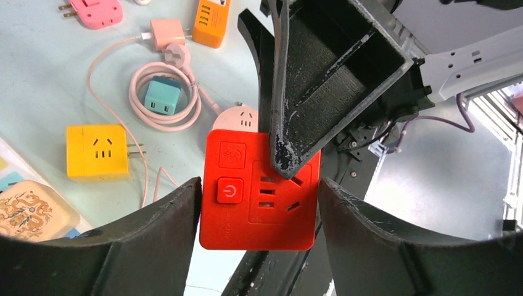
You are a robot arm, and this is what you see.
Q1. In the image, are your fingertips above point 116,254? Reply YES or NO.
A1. YES

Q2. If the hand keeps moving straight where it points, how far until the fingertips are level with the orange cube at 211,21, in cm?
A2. approximately 34.4 cm

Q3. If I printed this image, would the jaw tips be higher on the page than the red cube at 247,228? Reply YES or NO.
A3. YES

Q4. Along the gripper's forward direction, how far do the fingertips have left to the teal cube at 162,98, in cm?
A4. approximately 20.2 cm

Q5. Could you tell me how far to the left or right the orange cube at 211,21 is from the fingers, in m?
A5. left by 0.080 m

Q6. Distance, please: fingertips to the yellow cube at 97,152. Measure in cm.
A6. approximately 23.2 cm

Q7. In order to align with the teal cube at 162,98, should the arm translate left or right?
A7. left

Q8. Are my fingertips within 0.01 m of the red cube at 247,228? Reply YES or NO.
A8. NO

